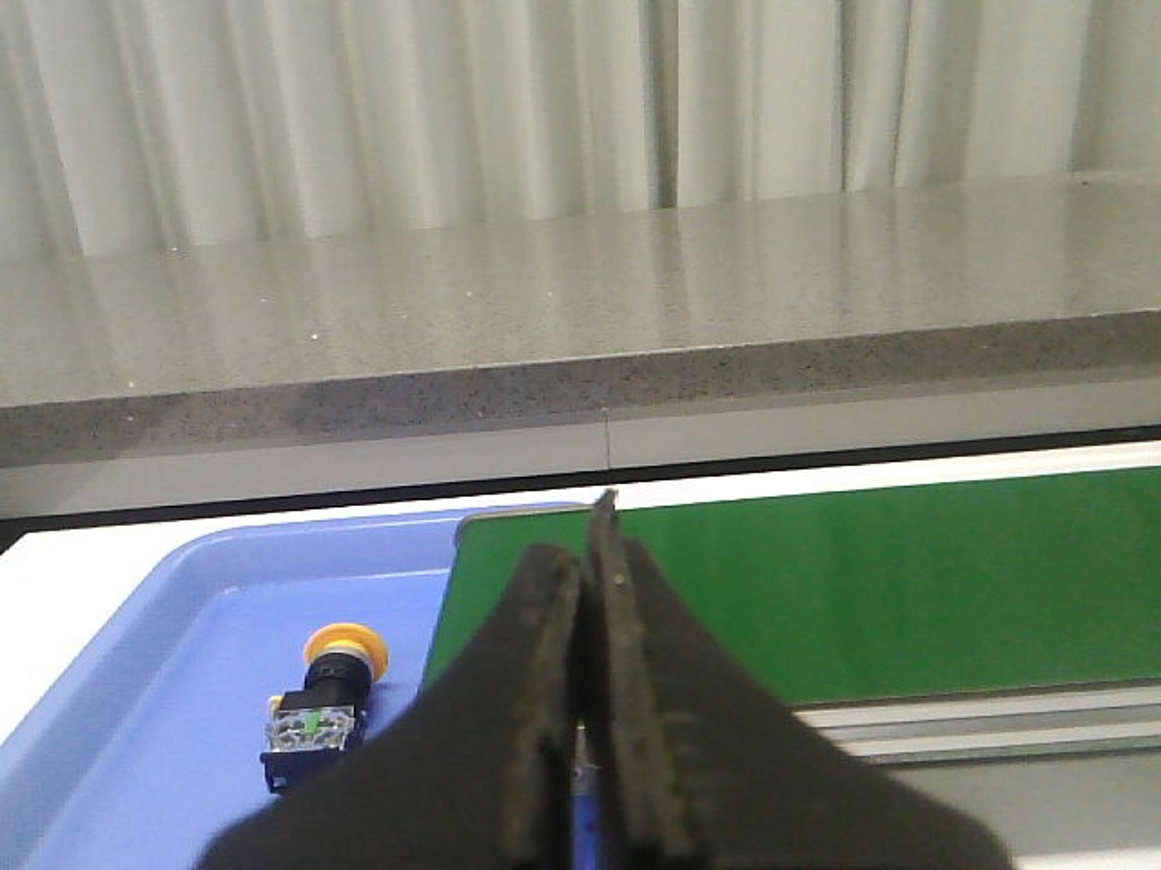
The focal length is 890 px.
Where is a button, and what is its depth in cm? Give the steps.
Location: (323, 700)
Edge pixels: (270, 789), (373, 631)
Span in pixels = √((373 − 270)² + (789 − 631)²) = 189 px
True span ≈ 8.1 cm
Distance from the camera = focal length × true span / span in pixels = 890 × 8.1 / 189 = 38.1 cm
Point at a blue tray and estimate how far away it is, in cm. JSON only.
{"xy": [136, 655], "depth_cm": 44.7}
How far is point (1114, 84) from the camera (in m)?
1.13
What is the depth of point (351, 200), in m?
1.16
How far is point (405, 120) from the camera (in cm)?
110.5
